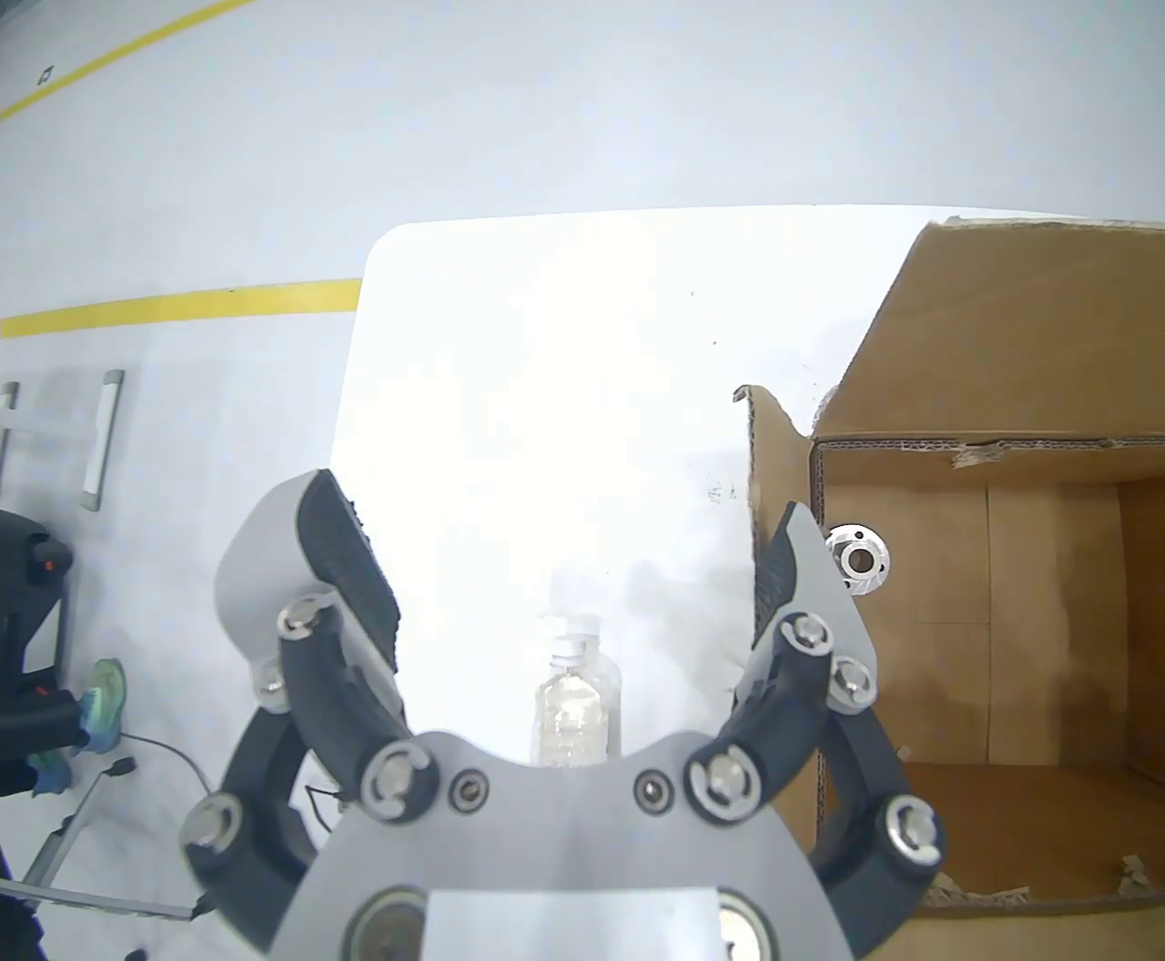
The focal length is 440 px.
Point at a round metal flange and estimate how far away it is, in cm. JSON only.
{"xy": [859, 551], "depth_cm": 34.8}
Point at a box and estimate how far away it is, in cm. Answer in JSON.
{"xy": [993, 425], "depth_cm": 20.3}
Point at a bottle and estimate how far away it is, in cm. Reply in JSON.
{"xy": [572, 719], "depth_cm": 34.7}
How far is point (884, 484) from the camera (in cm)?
34.1
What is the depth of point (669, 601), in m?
0.382
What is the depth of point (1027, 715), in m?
0.309
